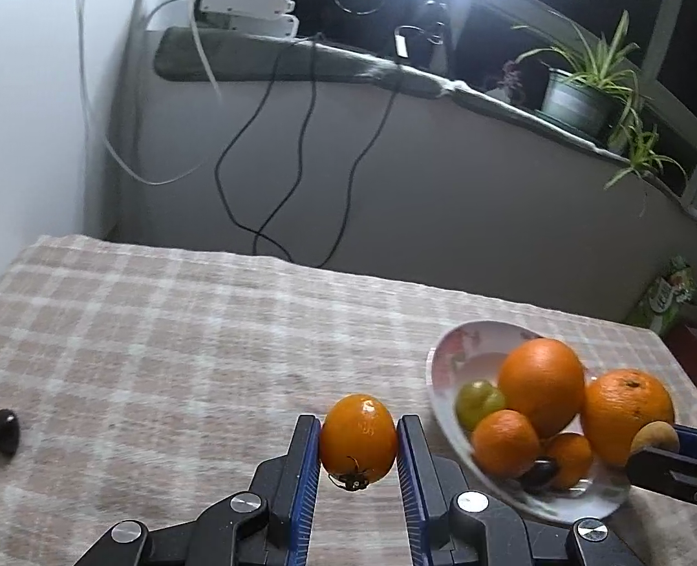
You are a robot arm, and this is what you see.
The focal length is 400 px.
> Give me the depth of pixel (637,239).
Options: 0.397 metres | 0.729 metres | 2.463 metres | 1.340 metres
0.729 metres
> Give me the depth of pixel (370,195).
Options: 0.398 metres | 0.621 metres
0.621 metres
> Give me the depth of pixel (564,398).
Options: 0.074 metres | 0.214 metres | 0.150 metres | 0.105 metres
0.214 metres
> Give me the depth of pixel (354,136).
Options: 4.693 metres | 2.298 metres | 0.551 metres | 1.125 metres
0.551 metres
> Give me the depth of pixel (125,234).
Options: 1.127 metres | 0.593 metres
0.593 metres
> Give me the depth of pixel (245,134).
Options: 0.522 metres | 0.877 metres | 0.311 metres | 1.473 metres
0.522 metres
